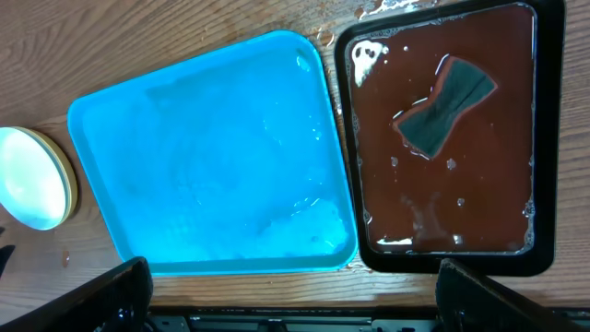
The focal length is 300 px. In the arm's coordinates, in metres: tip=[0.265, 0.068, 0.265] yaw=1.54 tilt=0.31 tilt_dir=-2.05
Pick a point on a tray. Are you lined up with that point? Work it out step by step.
Tray: at (212, 158)
Spot straight below the gripper: (358, 129)
Gap right in the picture ≈ -0.196 m
Gap up in the picture ≈ -0.052 m
Picture right, in the arm's axes = (cos(yaw), sin(yaw)) = (cos(1.54), sin(1.54)) = (0.031, 1.000)
Picture up, in the arm's axes = (-sin(yaw), cos(yaw)) = (-1.000, 0.031)
Move = gap right * picture right + gap up * picture up = -0.196 * (0.031, 1.000) + (-0.052) * (-1.000, 0.031) = (0.046, -0.198) m
New position = tip + move = (0.265, 0.068) + (0.046, -0.198) = (0.311, -0.130) m
Length of the move = sqrt(0.046^2 + (-0.198)^2) = 0.203 m
Lined up (within 0.02 m)? 0.203 >= 0.02, so no
